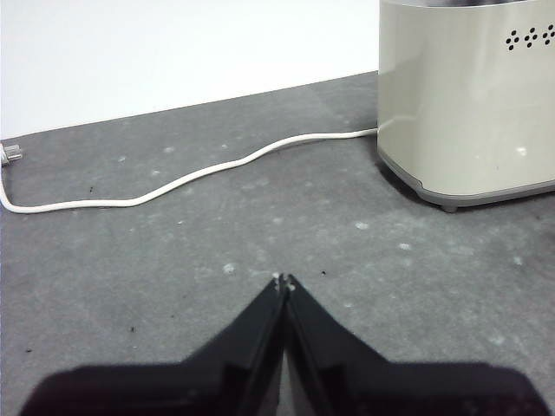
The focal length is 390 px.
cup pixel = Not in frame.
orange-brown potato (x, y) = No orange-brown potato visible.
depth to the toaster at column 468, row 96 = 29 centimeters.
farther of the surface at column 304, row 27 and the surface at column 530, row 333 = The surface at column 304, row 27.
